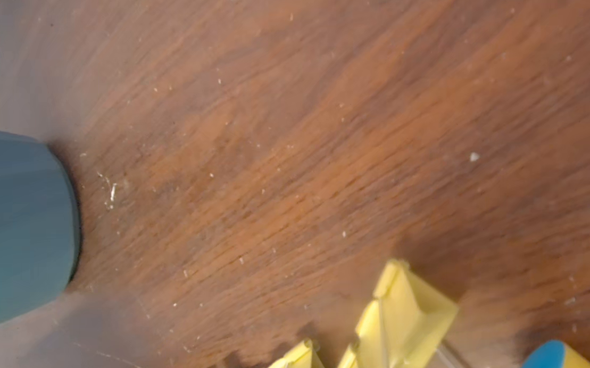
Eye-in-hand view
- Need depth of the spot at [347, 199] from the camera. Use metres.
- The spot at [347, 199] sits about 0.134 metres away.
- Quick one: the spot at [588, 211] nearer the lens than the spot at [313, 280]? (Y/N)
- Y
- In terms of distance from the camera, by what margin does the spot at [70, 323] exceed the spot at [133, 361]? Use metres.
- Close to 0.046 metres.
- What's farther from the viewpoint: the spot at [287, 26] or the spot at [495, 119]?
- It's the spot at [287, 26].
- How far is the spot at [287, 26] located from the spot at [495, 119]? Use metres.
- About 0.090 metres.
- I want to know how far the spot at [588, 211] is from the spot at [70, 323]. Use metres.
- Roughly 0.312 metres.
